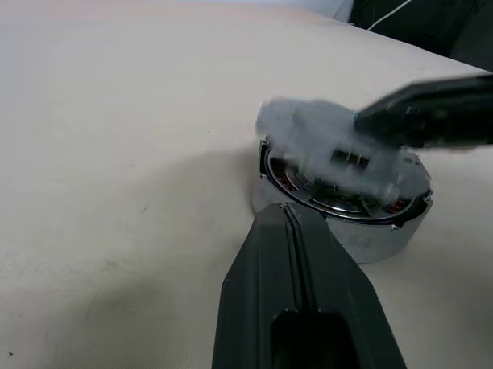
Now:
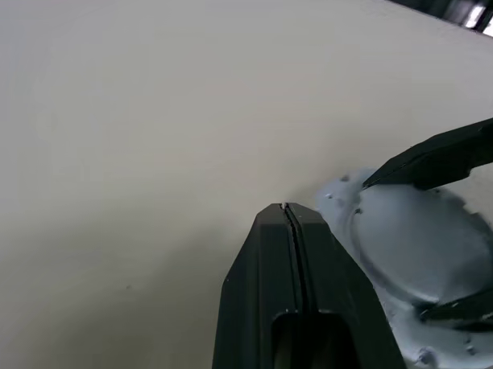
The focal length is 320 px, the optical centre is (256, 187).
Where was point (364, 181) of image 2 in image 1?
moved
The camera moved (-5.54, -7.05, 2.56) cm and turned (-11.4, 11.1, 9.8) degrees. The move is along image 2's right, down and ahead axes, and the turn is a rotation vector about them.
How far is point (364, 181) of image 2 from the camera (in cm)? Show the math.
Same point in image 1: it moved, so can't triangulate
Depth by eye: about 15.9 cm
